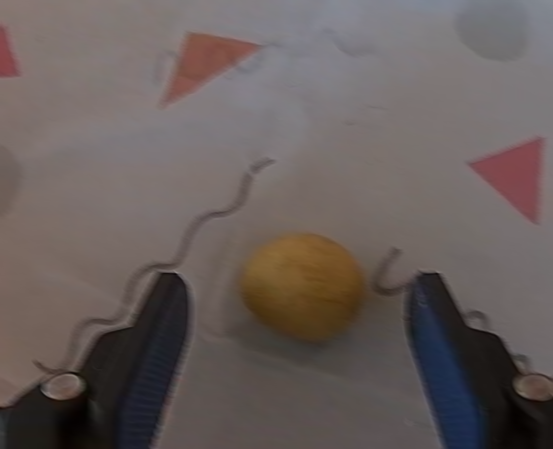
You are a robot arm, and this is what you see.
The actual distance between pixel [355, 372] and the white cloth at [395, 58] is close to 96 mm.
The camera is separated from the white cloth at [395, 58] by 158 mm.
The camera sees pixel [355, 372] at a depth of 129 mm.
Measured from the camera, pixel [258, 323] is 135 mm away.
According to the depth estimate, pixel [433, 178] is 145 mm from the camera.
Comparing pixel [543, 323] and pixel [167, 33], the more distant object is pixel [167, 33].
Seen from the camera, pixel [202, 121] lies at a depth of 156 mm.
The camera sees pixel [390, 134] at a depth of 150 mm.
